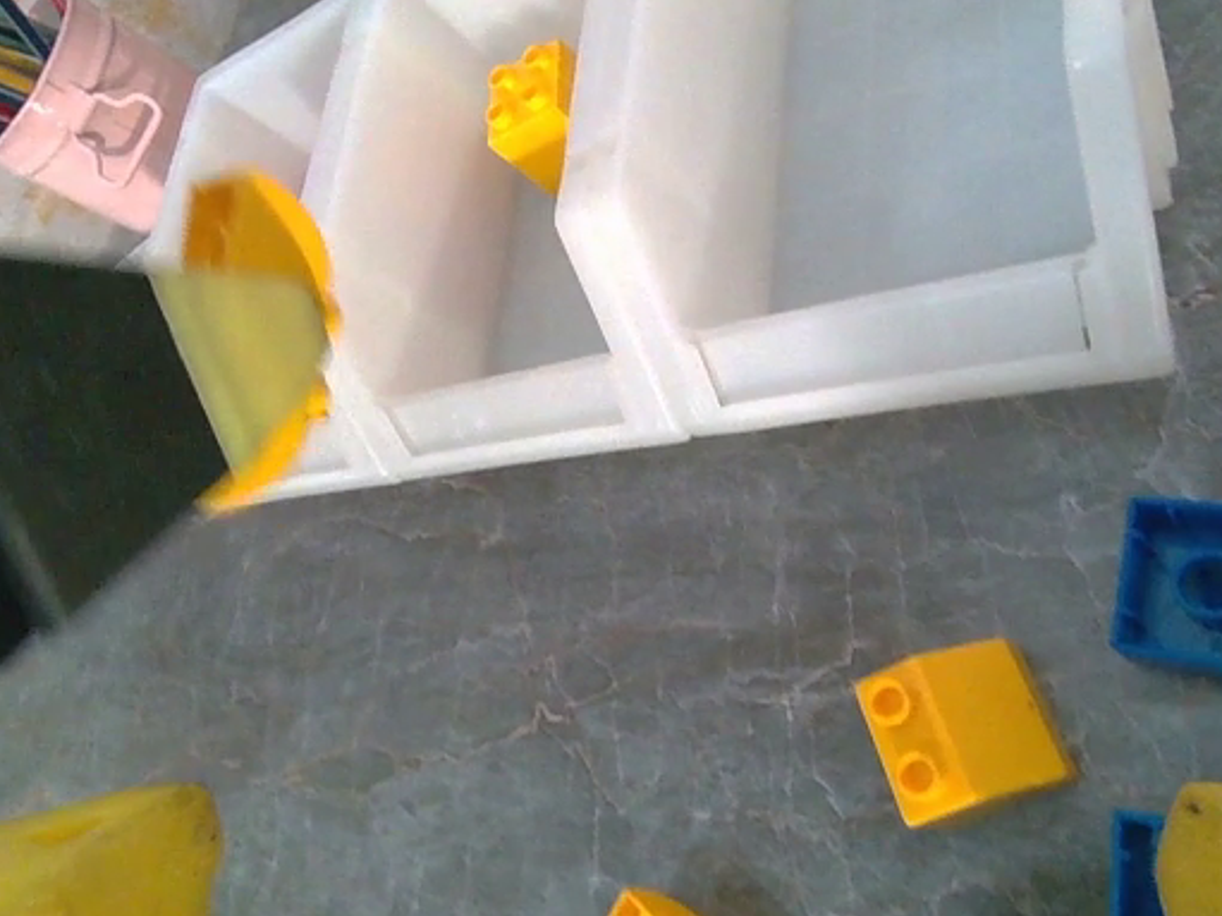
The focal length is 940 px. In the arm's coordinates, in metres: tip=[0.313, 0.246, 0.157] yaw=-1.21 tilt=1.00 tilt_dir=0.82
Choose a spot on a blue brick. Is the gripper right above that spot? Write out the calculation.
Blue brick: pixel (1213, 599)
Where the gripper would land: (1064, 851)
Offset right in the image ≈ 0.039 m
Offset up in the image ≈ 0.045 m
Image right, in the arm's axes = (cos(yaw), sin(yaw)) = (cos(-1.21), sin(-1.21)) = (0.353, -0.936)
Image up, in the arm's axes = (-sin(yaw), cos(yaw)) = (0.936, 0.353)
Move = offset right · image right + offset up · image up = 0.039 · (0.353, -0.936) + 0.045 · (0.936, 0.353) = (0.056, -0.021) m
Target = tip + move = (0.313, 0.246) + (0.056, -0.021) = (0.369, 0.225) m
Length of the move = √(0.056² + (-0.021)²) = 0.060 m
Lined up (within 0.02 m)? 0.060 ≥ 0.02, so no
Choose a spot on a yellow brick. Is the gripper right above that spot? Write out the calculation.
Yellow brick: pixel (962, 735)
Where the gripper would land: (1064, 851)
Offset right in the image ≈ -0.010 m
Offset up in the image ≈ 0.022 m
Image right, in the arm's axes = (cos(yaw), sin(yaw)) = (cos(-1.21), sin(-1.21)) = (0.353, -0.936)
Image up, in the arm's axes = (-sin(yaw), cos(yaw)) = (0.936, 0.353)
Move = offset right · image right + offset up · image up = -0.010 · (0.353, -0.936) + 0.022 · (0.936, 0.353) = (0.017, 0.017) m
Target = tip + move = (0.313, 0.246) + (0.017, 0.017) = (0.330, 0.263) m
Length of the move = √(0.017² + 0.017²) = 0.024 m
Lined up (within 0.02 m)? 0.024 ≥ 0.02, so no
